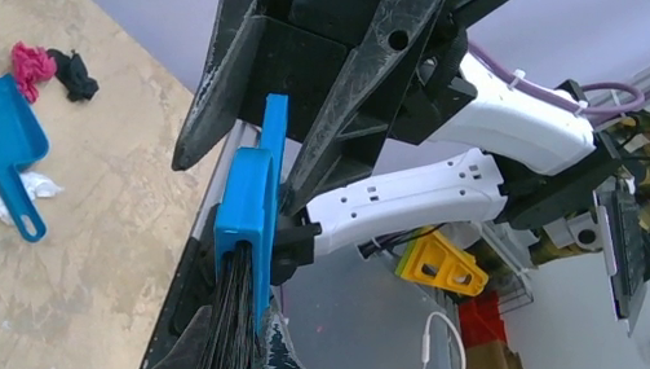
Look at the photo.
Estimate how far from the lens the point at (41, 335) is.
I'd estimate 42.7cm.
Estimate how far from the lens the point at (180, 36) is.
I'd estimate 75.4cm.
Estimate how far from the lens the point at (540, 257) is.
I'd estimate 164.4cm.
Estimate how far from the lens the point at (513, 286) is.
I'd estimate 317.2cm.
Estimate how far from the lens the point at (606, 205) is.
I'd estimate 68.6cm.
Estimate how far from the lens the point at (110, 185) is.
I'd estimate 57.3cm.
